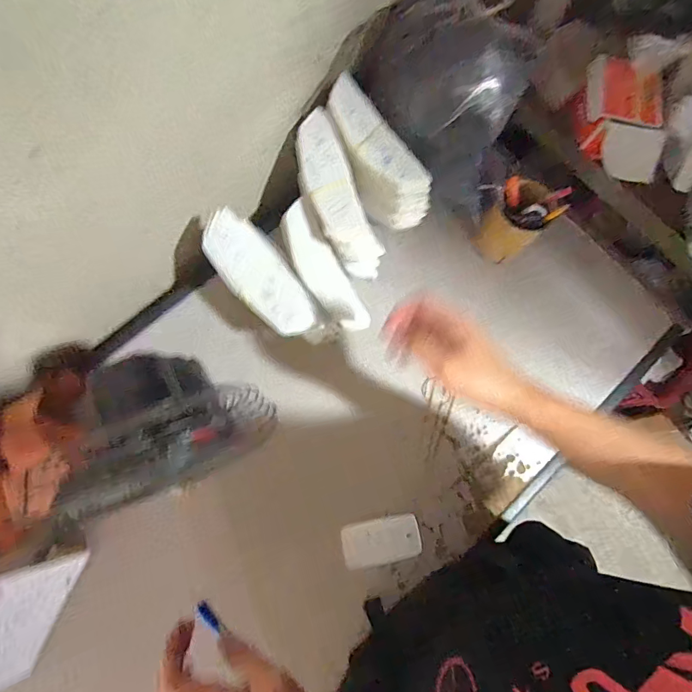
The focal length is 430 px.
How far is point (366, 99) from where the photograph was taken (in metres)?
0.560

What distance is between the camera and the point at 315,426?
64.9 centimetres

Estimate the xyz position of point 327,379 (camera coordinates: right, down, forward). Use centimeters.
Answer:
(-2.8, 5.0, 65.5)

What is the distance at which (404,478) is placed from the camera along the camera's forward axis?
0.632m

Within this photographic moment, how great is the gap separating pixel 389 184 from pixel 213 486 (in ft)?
1.510

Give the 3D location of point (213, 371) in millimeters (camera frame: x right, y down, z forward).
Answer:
(-189, 37, 622)

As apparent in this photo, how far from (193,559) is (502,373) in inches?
17.96

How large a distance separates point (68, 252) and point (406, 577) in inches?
23.03

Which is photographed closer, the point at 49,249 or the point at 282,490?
the point at 49,249

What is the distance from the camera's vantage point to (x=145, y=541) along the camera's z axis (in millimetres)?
560

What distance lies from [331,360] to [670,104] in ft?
1.905

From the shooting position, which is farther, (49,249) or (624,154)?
(624,154)

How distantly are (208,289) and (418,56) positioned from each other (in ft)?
1.400

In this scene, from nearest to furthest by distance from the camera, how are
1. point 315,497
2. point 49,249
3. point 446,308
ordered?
point 49,249 → point 315,497 → point 446,308

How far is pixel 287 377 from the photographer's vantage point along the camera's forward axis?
25.58 inches

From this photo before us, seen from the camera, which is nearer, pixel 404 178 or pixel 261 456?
pixel 404 178

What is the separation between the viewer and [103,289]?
60.1cm

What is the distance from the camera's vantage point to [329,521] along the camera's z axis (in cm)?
61.8

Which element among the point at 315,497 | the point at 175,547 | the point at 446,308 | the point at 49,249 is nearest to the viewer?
the point at 49,249

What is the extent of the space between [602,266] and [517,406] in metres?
0.456

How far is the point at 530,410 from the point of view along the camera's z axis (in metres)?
0.382

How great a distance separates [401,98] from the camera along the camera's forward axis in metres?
0.589

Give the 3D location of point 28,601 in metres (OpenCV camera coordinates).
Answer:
(-0.343, 0.277, 0.470)
